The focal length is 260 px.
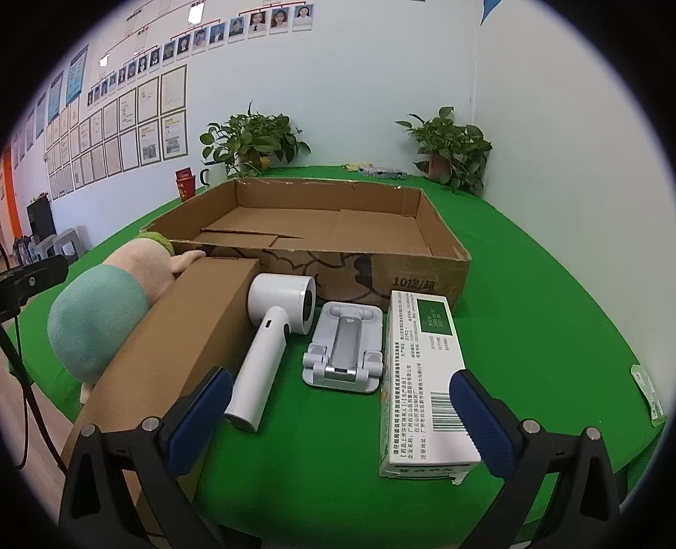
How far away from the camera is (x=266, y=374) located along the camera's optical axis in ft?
0.589

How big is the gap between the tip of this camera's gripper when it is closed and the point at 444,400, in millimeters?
82

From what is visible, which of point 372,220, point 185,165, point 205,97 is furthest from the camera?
point 185,165

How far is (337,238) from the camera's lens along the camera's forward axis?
0.426 metres

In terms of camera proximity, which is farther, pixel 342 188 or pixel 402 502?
pixel 342 188

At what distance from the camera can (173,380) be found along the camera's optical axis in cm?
13.1

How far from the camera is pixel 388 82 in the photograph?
0.944 meters

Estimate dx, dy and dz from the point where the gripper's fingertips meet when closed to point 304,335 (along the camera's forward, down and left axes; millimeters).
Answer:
(122, 7, 36)

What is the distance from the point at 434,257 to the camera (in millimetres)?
241

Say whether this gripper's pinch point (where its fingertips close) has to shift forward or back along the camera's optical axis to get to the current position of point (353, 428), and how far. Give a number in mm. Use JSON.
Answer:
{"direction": "forward", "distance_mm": 43}

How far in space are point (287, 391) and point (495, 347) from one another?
222 millimetres

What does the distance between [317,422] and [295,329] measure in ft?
0.283

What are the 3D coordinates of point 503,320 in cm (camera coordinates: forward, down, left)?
(28.6, 3.7, -20.8)

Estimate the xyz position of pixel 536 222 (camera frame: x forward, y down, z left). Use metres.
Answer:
(0.578, -0.201, -0.566)

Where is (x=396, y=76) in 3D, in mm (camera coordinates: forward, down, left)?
(917, -1039, -266)

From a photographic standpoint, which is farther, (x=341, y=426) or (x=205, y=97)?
(x=205, y=97)

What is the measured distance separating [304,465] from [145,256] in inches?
9.05

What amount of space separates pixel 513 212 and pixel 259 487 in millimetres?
942

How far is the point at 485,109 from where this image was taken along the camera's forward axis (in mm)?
804

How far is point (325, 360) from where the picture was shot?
20.7 centimetres

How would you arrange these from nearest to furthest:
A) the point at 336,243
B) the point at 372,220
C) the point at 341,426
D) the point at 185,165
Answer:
1. the point at 341,426
2. the point at 336,243
3. the point at 372,220
4. the point at 185,165

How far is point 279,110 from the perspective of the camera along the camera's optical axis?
1076 mm

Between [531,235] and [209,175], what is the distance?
3.431 ft

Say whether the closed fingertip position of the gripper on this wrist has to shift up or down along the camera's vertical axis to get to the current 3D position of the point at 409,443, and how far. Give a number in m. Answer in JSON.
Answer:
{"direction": "down", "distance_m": 0.052}

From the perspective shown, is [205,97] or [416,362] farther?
[205,97]

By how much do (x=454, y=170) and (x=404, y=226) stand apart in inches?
25.95

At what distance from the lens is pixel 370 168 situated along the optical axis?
1.016m
